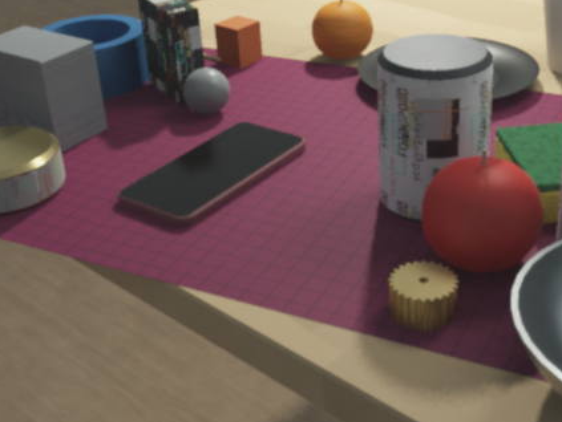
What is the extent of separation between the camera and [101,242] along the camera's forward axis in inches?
23.84

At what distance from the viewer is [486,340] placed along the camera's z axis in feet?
1.61

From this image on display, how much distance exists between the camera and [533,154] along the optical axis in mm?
608

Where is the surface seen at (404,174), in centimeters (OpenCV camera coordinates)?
(8.1, -2.4, 58.3)

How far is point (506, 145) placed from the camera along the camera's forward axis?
623mm

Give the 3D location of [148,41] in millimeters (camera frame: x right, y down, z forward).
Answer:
(-121, -154, 815)

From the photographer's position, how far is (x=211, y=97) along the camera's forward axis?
29.52 inches

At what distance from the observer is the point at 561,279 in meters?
0.49

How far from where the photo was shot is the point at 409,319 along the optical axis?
504 millimetres

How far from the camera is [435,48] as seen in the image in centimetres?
57.4

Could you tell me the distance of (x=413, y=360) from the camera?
48.3 cm
